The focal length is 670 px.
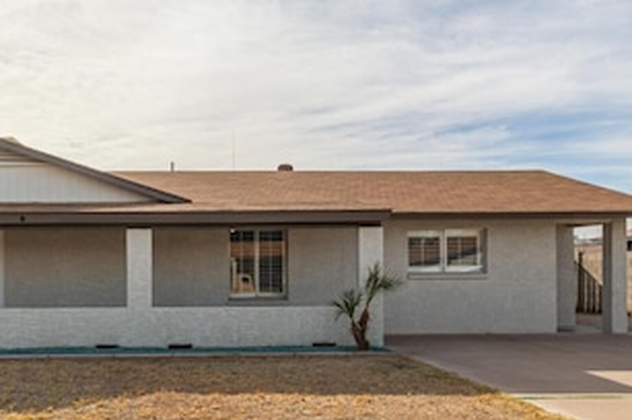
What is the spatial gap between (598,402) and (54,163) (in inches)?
438

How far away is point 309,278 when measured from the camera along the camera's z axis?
1617 cm

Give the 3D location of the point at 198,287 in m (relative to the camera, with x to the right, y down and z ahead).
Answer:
(-2.76, 1.81, 15.56)

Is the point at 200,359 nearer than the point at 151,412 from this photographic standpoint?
No

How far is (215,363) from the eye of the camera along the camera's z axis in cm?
1150

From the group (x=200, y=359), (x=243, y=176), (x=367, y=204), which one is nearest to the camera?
(x=200, y=359)

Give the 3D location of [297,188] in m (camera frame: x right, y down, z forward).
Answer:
(-0.56, -0.54, 18.21)

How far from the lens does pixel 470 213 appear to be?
1636 cm

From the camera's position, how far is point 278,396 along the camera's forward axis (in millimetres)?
8979

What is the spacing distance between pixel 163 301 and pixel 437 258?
6.67 meters

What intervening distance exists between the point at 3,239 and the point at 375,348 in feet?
28.4

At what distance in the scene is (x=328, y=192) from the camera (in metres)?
17.7

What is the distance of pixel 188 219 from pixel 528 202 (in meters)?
8.61

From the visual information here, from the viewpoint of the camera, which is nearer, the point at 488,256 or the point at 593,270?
the point at 488,256

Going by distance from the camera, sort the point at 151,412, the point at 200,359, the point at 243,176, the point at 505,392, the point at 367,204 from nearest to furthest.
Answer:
the point at 151,412 → the point at 505,392 → the point at 200,359 → the point at 367,204 → the point at 243,176

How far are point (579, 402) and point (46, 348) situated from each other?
29.7 feet

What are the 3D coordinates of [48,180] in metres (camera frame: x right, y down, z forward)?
(-5.93, -0.70, 14.31)

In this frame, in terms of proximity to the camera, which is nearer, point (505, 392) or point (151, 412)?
point (151, 412)

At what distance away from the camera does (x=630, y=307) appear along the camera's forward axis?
24.0 meters

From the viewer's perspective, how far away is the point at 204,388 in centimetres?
931

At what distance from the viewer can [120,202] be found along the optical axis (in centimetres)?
1424

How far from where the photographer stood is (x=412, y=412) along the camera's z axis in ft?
27.2

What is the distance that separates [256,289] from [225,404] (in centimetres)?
768
